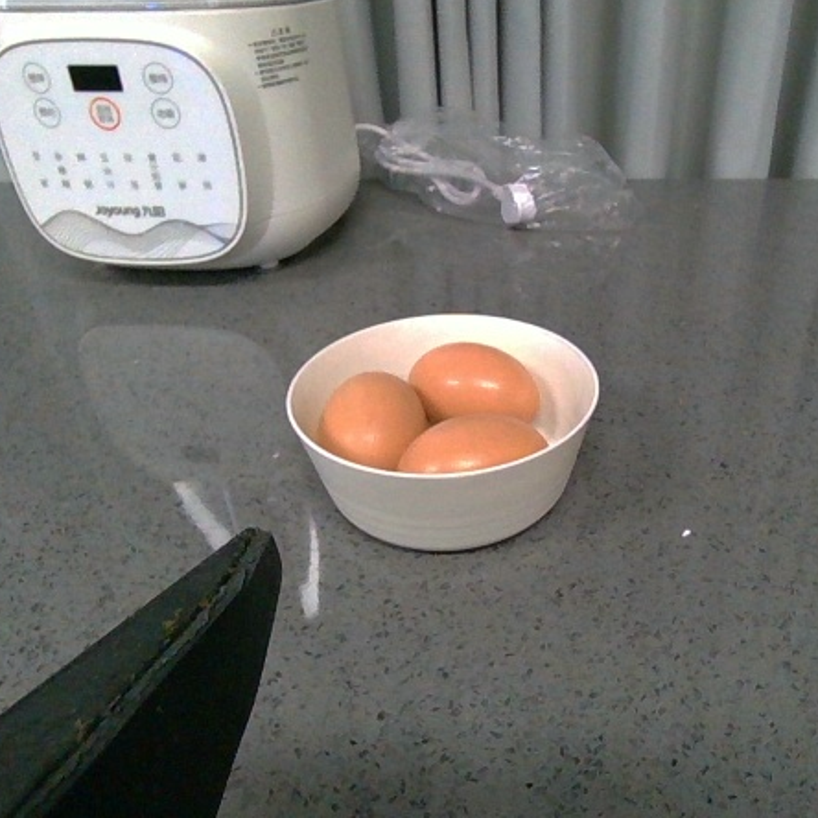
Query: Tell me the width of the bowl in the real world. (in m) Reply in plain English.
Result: The bowl: about 0.105 m.
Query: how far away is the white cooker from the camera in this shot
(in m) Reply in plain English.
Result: It's roughly 0.408 m from the lens.
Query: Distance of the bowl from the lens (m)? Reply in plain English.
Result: It's roughly 0.260 m from the lens.
